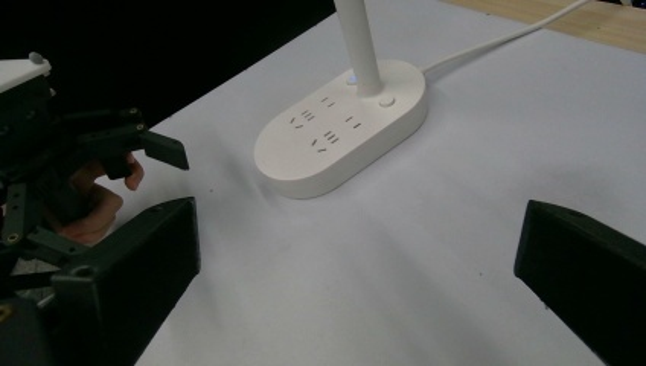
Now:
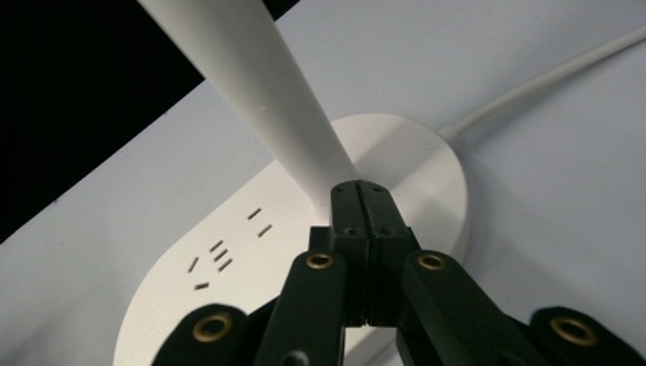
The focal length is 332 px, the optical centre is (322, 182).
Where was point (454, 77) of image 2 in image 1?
[430, 53]
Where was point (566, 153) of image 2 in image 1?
[476, 84]
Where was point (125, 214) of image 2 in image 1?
[226, 118]
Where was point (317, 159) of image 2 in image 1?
[368, 58]
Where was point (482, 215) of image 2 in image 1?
[435, 108]
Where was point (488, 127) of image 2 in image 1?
[443, 74]
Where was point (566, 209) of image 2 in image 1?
[471, 104]
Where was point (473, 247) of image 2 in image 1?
[429, 119]
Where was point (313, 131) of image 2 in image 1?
[369, 44]
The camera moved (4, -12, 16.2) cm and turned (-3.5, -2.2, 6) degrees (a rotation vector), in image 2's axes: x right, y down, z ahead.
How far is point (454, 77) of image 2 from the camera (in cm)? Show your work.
In image 1: (430, 53)
Lens distortion: small
Without the rotation = (430, 53) rotated by (3.5, 2.2, -6) degrees = (432, 15)
Disparity in y = 15 - 77 = -62 px
Pixels from centre = 15 - 182 = -167 px
Depth = (focal length * move down - pixels from centre * move ahead) / disparity = (332 * (-12) - (-167) * 16.2) / (-62) = (-3984 - (-2705.4)) / (-62) = -1278.6 / (-62) = 20.6 cm
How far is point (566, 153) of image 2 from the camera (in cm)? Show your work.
In image 1: (476, 84)
Lens distortion: small
Without the rotation = (476, 84) rotated by (3.5, 2.2, -6) degrees = (483, 42)
Disparity in y = 42 - 153 = -111 px
Pixels from centre = 42 - 182 = -140 px
Depth = (focal length * move down - pixels from centre * move ahead) / disparity = (332 * (-12) - (-140) * 16.2) / (-111) = (-3984 - (-2268)) / (-111) = -1716 / (-111) = 15.5 cm
